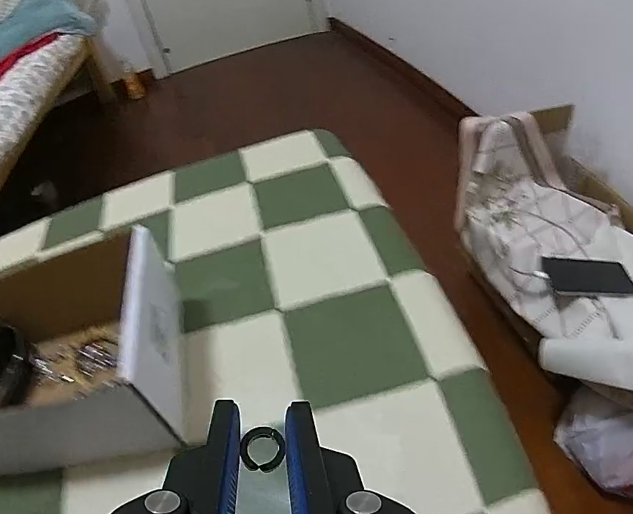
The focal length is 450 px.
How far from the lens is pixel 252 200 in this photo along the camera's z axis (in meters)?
0.378

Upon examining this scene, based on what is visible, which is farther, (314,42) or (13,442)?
(314,42)

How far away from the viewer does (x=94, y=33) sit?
1.598m

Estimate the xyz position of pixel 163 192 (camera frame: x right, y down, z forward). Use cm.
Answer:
(-14.6, -6.4, 41.4)

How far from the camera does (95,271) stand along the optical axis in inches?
10.61

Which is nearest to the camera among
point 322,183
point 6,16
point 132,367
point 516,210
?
point 132,367

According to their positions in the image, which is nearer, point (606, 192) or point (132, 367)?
point (132, 367)

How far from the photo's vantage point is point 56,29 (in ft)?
4.654

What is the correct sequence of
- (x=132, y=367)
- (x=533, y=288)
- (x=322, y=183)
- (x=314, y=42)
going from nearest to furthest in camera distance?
(x=132, y=367) < (x=322, y=183) < (x=533, y=288) < (x=314, y=42)

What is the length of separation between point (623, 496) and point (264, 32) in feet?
7.424

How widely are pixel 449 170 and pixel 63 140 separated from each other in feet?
5.296

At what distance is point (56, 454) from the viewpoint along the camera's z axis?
0.672 feet

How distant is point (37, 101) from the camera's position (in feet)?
3.365

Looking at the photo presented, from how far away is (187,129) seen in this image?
60.20 inches

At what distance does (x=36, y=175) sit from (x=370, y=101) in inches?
51.22

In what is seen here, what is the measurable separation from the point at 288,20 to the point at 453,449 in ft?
7.398

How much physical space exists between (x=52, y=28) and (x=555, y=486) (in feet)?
6.780

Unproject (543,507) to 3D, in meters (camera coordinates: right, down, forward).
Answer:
(0.114, 0.115, 0.173)

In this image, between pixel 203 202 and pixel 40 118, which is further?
pixel 40 118

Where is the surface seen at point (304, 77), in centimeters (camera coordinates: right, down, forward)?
(-3.3, -71.5, 169.8)

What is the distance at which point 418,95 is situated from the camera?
144.9 centimetres

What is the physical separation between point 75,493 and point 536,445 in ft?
2.054

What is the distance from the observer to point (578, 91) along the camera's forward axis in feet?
2.335
